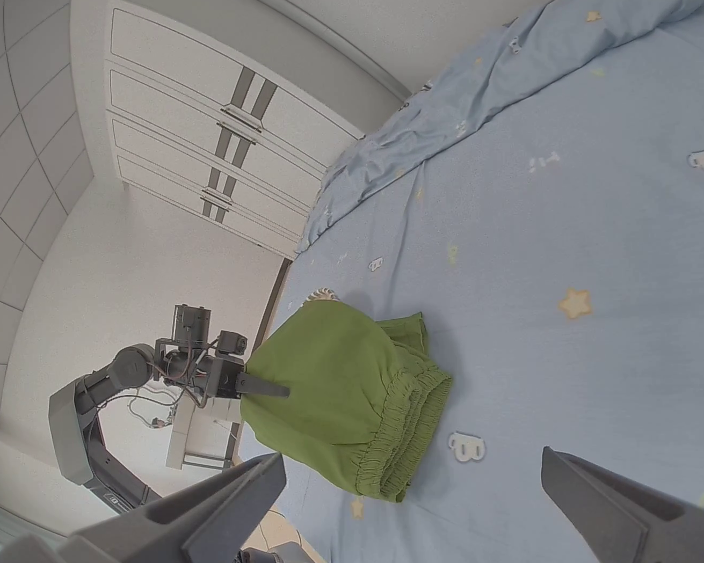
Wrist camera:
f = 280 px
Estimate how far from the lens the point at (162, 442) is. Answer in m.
2.48 m
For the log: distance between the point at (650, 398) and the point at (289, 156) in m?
1.74 m
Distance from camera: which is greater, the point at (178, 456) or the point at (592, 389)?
The point at (178, 456)
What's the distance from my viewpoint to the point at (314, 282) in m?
1.00 m
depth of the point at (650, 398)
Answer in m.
0.13 m
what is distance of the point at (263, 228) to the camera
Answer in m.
2.31 m
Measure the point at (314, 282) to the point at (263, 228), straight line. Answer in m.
1.51 m
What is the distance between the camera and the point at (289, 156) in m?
1.55 m
